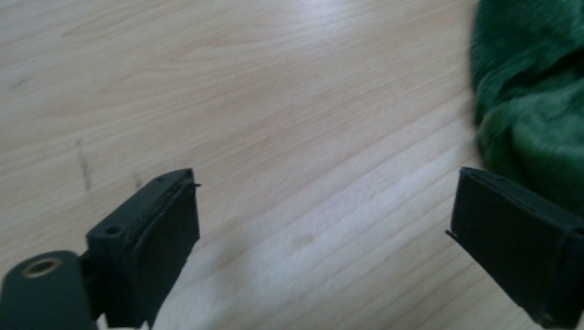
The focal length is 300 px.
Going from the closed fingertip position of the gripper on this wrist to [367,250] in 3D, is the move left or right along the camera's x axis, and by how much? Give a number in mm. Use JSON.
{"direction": "right", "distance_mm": 20}

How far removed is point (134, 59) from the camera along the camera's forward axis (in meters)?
0.167

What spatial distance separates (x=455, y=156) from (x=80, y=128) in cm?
18.4

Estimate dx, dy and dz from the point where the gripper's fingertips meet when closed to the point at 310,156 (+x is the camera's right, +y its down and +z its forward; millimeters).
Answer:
(-1, -11, 27)

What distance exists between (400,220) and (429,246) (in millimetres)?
15

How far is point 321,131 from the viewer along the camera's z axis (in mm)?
145

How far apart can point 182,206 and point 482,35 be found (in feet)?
0.585

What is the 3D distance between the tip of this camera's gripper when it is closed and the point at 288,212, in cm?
2.5

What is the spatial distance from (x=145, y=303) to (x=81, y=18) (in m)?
0.194

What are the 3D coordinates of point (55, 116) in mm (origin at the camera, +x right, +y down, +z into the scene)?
(-121, -25, 153)

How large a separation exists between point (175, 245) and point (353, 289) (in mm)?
71

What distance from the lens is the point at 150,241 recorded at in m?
0.067

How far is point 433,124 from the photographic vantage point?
5.74 inches

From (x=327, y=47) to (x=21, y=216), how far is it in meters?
0.170

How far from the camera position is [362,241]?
4.84 inches

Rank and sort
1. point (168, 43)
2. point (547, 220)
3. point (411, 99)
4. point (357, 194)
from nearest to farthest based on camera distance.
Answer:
point (547, 220), point (357, 194), point (411, 99), point (168, 43)

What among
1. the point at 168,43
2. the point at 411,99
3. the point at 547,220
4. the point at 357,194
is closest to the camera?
the point at 547,220

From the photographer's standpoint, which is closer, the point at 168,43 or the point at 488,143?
the point at 488,143

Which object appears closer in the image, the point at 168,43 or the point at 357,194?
the point at 357,194

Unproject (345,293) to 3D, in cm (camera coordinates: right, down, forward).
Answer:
(2.1, 5.0, 11.5)

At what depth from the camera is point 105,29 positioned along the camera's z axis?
0.583 ft

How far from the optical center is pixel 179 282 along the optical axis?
11.8 centimetres

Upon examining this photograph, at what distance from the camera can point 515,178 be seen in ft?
0.423

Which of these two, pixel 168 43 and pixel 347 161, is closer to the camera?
pixel 347 161

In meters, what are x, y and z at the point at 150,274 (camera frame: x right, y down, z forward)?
(-0.032, 0.025, 0.067)

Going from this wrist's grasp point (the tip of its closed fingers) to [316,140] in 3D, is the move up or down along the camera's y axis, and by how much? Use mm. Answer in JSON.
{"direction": "up", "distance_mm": 18}

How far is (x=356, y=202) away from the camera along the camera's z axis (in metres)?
0.130
